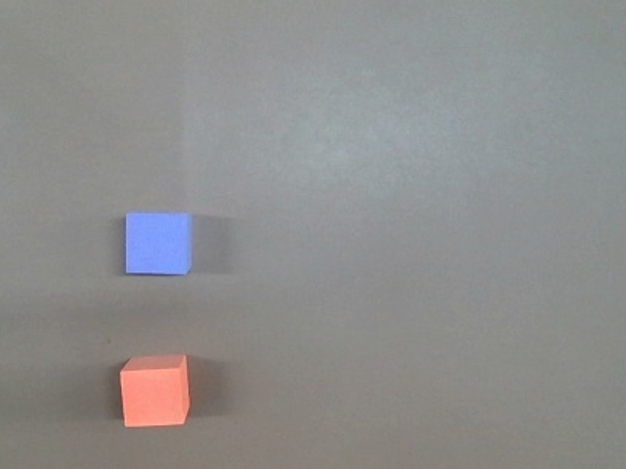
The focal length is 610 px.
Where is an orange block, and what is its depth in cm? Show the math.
Position in the image: (153, 380)
Endpoints: (122, 392), (188, 389)
Size in the image = √((188 - 122)² + (392 - 389)²) = 66 px
True size ≈ 6.8 cm
Depth = focal length × true size / size in the image = 610 × 6.8 / 66 = 62.8 cm
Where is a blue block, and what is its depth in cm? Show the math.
Position in the image: (159, 237)
Endpoints: (126, 243), (190, 243)
Size in the image = 190 - 126 = 64 px
True size ≈ 6.4 cm
Depth = focal length × true size / size in the image = 610 × 6.4 / 64 = 61.0 cm
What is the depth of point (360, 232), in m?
0.658
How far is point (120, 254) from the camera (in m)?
0.663
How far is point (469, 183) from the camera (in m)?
0.649
